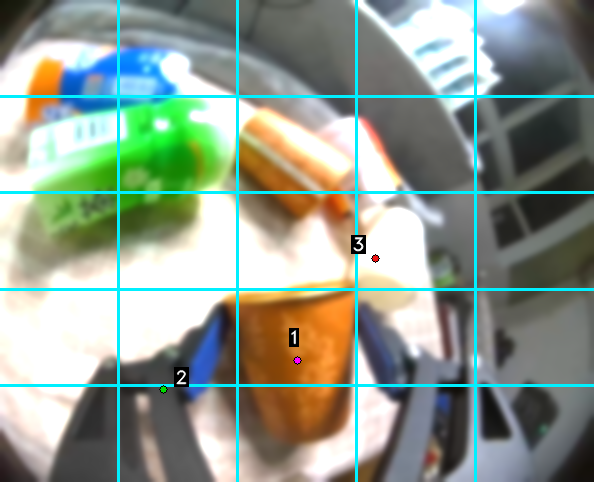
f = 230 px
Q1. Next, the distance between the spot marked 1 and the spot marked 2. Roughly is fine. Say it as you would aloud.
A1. fifty-five millimetres

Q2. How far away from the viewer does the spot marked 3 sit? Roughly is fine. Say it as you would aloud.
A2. one hundred ninety-three millimetres

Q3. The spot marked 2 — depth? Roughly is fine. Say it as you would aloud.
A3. fifty-four millimetres

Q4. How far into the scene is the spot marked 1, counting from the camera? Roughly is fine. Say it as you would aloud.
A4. eighty-eight millimetres

